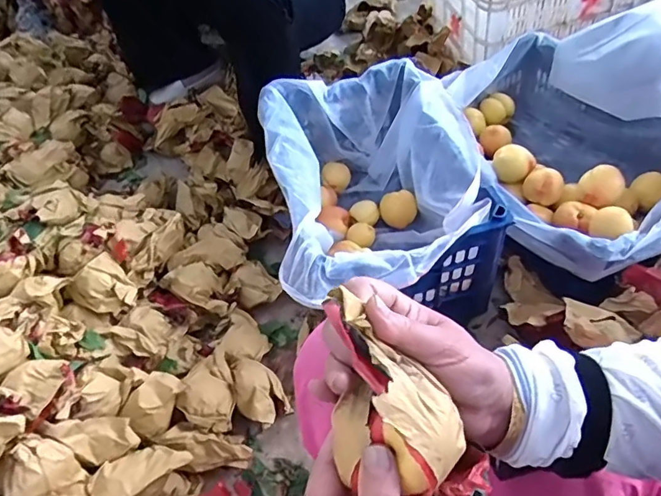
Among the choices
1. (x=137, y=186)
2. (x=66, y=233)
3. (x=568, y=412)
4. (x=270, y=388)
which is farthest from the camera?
(x=137, y=186)

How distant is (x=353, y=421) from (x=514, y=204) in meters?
0.679

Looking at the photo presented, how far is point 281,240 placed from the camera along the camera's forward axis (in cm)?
105.0

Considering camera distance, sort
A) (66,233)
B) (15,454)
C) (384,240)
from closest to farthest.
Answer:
(15,454) < (66,233) < (384,240)

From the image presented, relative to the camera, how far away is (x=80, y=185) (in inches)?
45.98

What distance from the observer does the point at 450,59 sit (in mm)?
1253

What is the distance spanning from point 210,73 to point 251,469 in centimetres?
99.0

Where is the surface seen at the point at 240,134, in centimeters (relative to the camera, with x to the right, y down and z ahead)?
(-19.4, -24.7, 109.3)

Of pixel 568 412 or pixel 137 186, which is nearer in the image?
pixel 568 412

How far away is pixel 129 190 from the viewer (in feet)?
3.770

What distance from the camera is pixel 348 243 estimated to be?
0.920 m

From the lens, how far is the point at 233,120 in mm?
1118

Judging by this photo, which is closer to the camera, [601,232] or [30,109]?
[601,232]

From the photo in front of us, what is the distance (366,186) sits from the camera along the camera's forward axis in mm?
1051

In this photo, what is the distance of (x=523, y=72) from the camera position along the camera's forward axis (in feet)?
3.535

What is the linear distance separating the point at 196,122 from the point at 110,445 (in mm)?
745

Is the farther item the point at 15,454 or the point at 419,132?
the point at 419,132

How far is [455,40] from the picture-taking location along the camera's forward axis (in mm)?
1222

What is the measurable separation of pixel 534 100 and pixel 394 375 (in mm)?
971

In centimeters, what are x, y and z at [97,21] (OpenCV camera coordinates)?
(-71.3, -69.7, 157.4)

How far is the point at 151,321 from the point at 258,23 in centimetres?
54.4

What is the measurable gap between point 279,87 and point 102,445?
64.0 centimetres

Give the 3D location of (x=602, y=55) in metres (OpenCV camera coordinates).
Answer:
(0.515, -0.365, 0.905)
